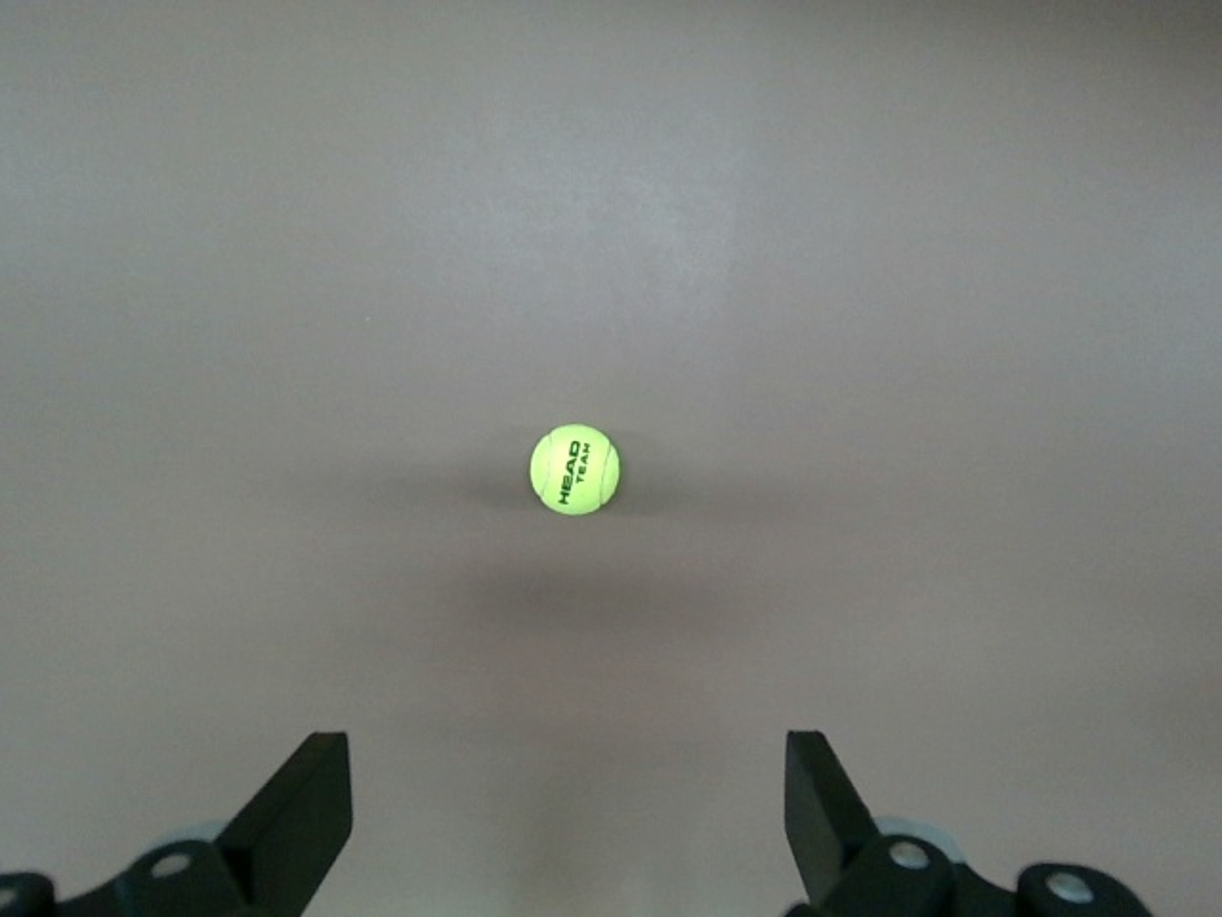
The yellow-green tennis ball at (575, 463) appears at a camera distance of 52.2 centimeters.
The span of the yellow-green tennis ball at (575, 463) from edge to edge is 6.3 centimeters.
